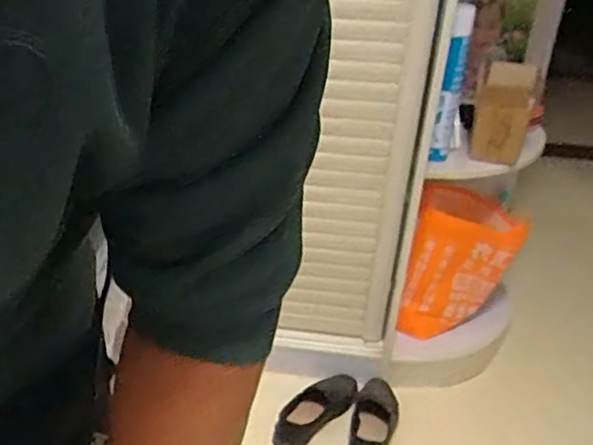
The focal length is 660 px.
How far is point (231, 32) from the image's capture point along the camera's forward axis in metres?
0.249

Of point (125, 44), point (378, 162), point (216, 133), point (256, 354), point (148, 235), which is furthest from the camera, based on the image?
point (378, 162)

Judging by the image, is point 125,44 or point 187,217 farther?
point 187,217

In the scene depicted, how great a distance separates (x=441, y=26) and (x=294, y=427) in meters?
0.933

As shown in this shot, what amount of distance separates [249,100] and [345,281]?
1.388 meters

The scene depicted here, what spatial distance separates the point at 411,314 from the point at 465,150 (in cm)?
44.2

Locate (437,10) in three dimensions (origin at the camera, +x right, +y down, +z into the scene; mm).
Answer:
(275, -414, 1340)

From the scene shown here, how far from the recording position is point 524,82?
1640mm

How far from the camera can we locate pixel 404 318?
5.780ft

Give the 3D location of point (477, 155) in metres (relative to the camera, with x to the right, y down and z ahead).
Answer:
(0.456, -0.168, 1.713)

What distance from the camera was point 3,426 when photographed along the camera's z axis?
1.793 feet

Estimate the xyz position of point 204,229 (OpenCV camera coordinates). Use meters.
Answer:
(-0.045, 0.004, 0.317)

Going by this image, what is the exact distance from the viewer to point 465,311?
1732 mm

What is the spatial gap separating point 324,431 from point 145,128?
1.379 meters

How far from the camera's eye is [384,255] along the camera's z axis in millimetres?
1588

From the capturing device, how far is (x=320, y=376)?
1644 mm

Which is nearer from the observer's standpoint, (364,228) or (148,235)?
(148,235)

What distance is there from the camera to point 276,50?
10.86 inches

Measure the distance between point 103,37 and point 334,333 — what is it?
61.25 inches

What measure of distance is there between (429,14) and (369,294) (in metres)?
0.655

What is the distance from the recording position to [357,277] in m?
1.631

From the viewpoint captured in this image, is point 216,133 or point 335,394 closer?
point 216,133

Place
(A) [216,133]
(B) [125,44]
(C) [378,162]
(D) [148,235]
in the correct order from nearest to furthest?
(B) [125,44], (A) [216,133], (D) [148,235], (C) [378,162]
